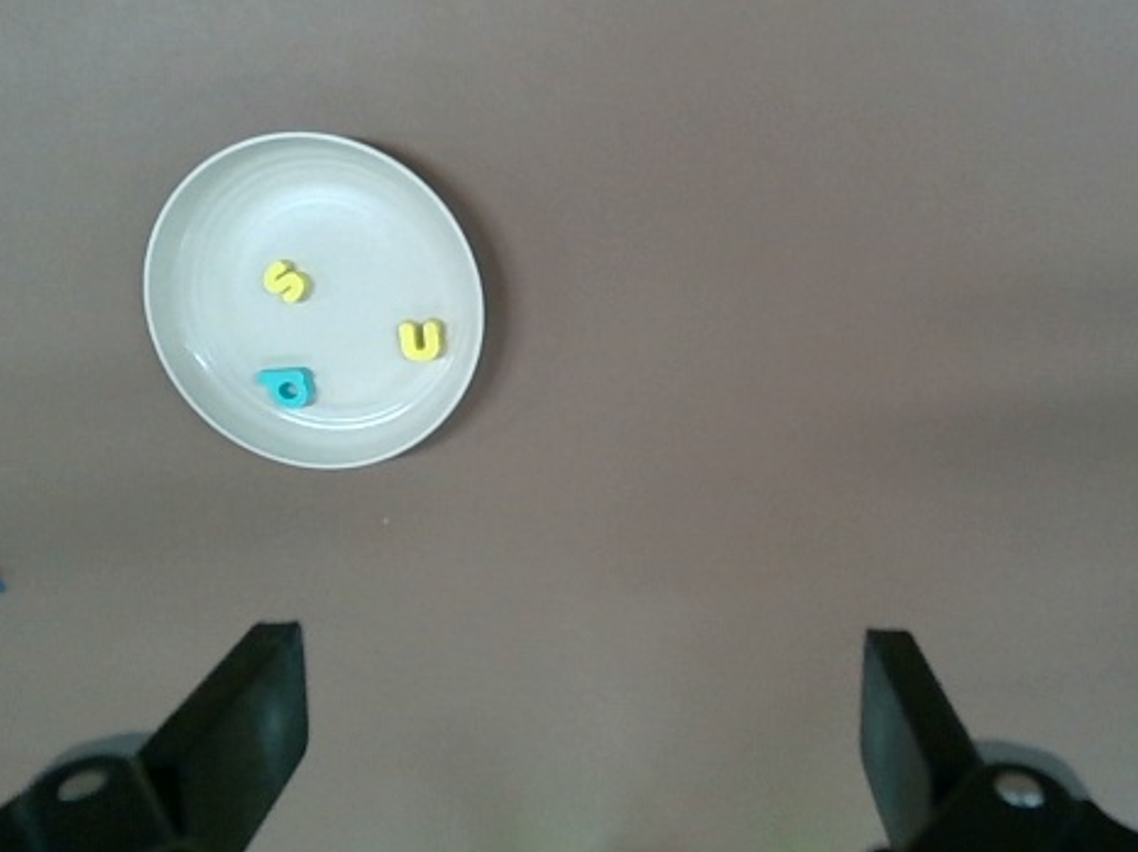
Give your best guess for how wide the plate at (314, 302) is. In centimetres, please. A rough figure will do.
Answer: 20 centimetres
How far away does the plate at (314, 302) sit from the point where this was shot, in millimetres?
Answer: 562 millimetres
